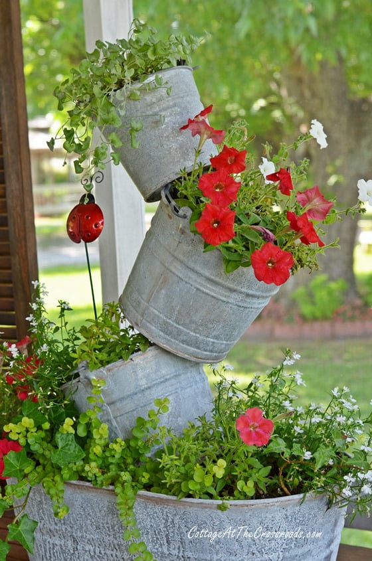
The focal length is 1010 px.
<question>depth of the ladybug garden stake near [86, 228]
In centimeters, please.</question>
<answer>192.7 cm</answer>
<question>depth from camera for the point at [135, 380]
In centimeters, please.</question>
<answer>182.8 cm</answer>
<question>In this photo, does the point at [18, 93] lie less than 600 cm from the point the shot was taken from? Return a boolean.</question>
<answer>true</answer>
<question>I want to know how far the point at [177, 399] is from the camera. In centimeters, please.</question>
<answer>186.2 cm</answer>
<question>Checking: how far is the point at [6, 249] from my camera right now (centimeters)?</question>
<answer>235.1 cm</answer>
